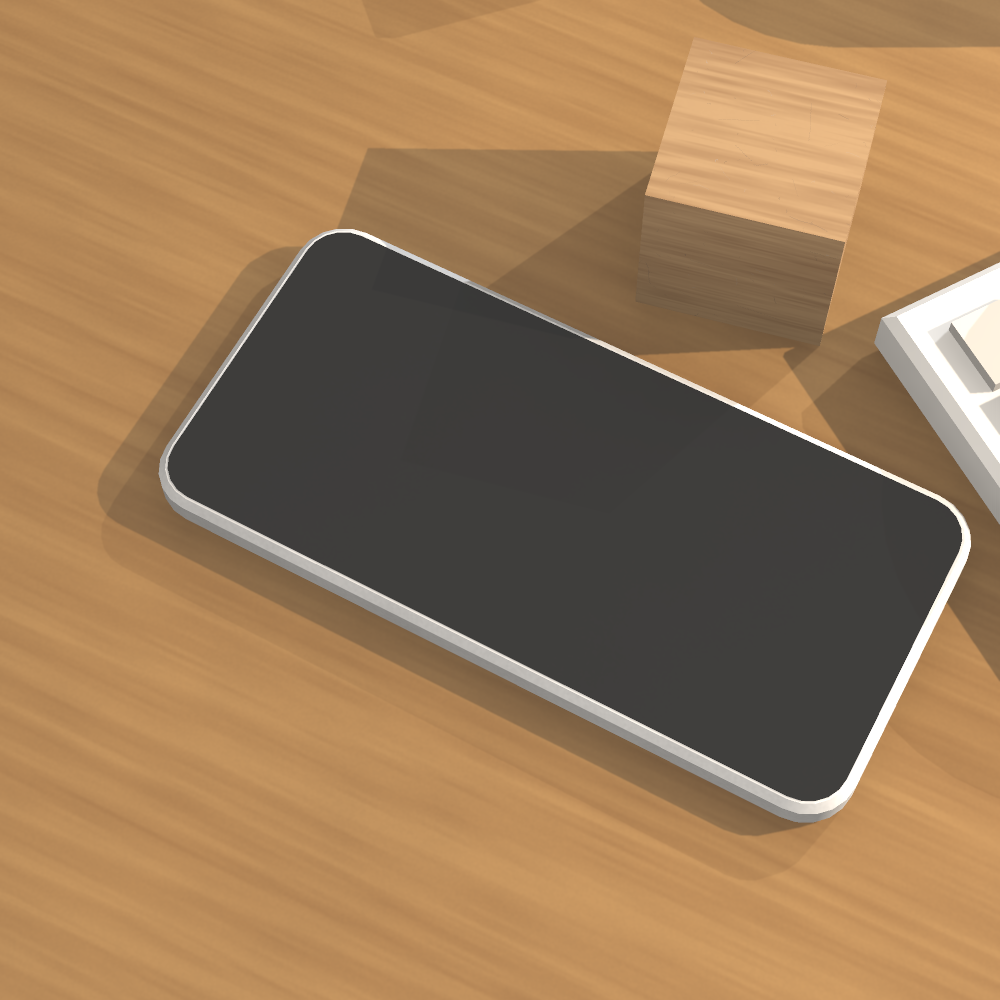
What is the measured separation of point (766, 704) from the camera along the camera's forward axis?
40.6 cm

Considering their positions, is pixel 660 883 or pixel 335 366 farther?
pixel 335 366

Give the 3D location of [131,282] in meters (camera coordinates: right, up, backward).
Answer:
(-0.078, 0.046, -0.458)

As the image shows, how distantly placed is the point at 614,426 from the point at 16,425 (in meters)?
0.122

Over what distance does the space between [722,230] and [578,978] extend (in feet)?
0.475

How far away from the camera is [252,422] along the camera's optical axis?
433 millimetres

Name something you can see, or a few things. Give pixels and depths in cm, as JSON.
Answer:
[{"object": "block", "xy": [756, 189], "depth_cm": 41.9}]

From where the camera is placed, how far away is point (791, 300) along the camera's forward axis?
0.437 metres

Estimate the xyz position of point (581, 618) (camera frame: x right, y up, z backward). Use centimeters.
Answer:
(1.6, -2.3, -41.4)

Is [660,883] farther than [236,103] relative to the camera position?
No

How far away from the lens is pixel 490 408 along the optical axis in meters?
0.434

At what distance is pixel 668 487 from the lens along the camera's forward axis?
426 millimetres

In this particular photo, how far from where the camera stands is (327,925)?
397 millimetres

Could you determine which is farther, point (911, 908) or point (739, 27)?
point (739, 27)

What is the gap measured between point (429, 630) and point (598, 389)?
6.1cm

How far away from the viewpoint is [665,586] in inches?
16.41

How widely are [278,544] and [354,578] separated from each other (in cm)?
1.7

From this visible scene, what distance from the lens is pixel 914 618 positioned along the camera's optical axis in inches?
16.28
